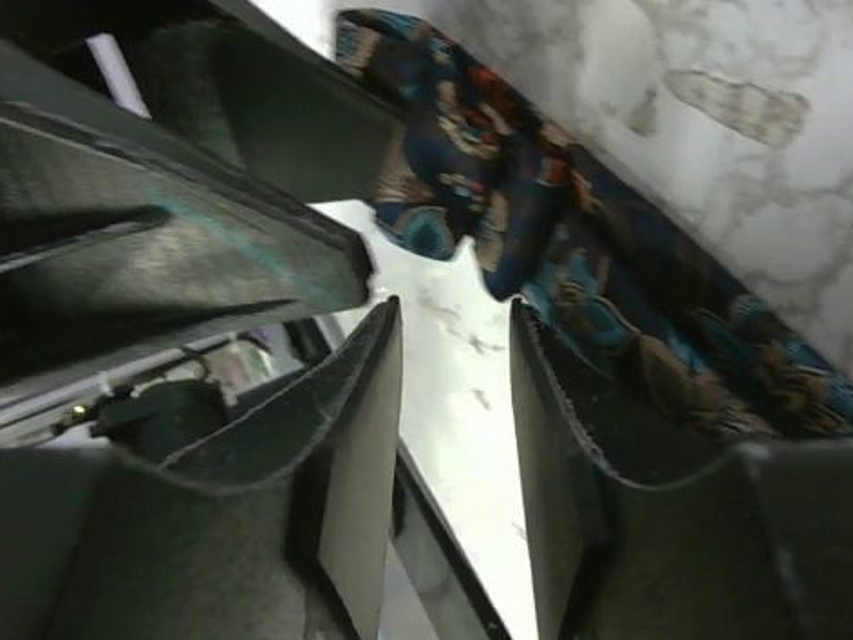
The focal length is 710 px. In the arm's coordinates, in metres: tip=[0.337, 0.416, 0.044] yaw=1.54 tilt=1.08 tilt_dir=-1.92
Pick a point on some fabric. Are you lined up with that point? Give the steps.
Fabric: pixel (481, 167)
Spot straight below the gripper: (504, 298)
Offset right in the image ≈ -0.014 m
Offset up in the image ≈ 0.026 m
Image right, in the arm's axes = (cos(yaw), sin(yaw)) = (cos(1.54), sin(1.54)) = (0.031, 1.000)
Image up, in the arm's axes = (-sin(yaw), cos(yaw)) = (-1.000, 0.031)
Move = offset right · image right + offset up · image up = -0.014 · (0.031, 1.000) + 0.026 · (-1.000, 0.031) = (-0.026, -0.013) m
Goal = tip + move = (0.337, 0.416) + (-0.026, -0.013) = (0.311, 0.403) m
Distance to move = √((-0.026)² + (-0.013)²) = 0.029 m
Lined up (within 0.02 m)? 0.029 ≥ 0.02, so no
